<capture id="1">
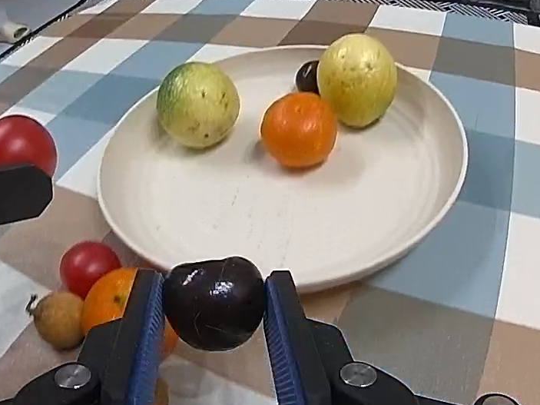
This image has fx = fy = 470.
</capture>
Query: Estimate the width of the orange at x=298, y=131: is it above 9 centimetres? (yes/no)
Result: no
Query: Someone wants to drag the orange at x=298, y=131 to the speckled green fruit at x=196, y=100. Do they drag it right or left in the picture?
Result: left
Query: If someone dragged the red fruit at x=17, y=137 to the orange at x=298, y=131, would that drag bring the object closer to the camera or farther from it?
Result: farther
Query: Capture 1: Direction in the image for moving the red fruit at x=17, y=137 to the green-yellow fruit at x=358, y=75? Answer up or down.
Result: up
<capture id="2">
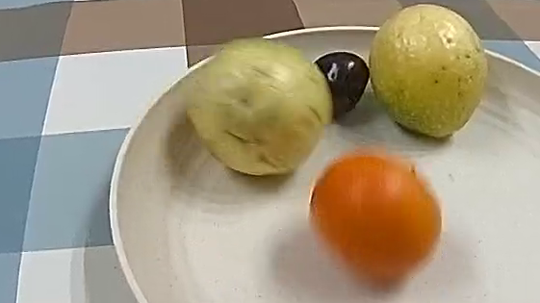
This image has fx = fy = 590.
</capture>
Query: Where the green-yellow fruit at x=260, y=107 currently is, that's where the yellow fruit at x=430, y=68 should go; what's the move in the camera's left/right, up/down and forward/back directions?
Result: left by 7.0 centimetres, down by 2.2 centimetres and back by 4.0 centimetres
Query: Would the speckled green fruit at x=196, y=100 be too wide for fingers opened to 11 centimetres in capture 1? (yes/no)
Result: no
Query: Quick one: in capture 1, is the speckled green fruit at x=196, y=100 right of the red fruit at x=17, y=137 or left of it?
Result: right
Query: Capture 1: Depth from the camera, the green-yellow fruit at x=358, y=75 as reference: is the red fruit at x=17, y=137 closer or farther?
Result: closer
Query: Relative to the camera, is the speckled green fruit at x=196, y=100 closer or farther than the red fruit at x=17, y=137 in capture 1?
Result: farther
